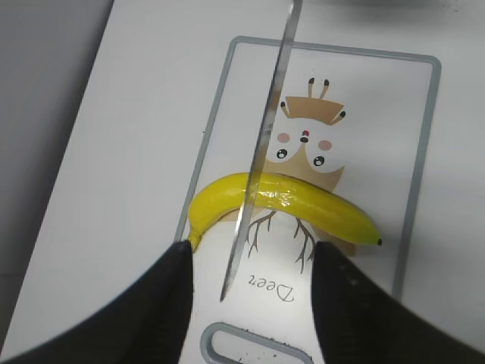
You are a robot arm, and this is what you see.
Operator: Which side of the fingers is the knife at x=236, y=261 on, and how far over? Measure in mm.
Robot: 12 millimeters to the left.
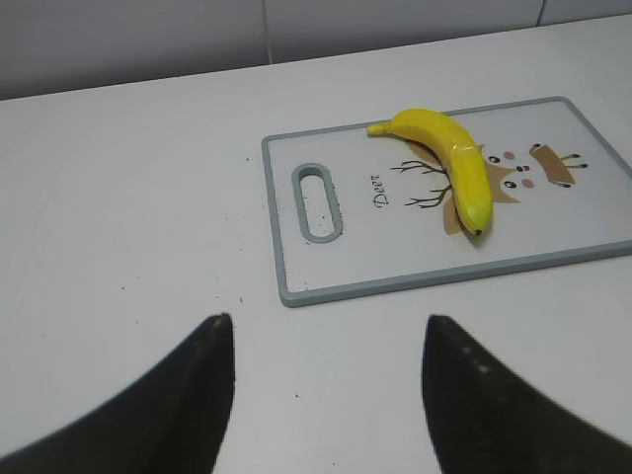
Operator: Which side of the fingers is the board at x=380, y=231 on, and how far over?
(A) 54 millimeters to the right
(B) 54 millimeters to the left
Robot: A
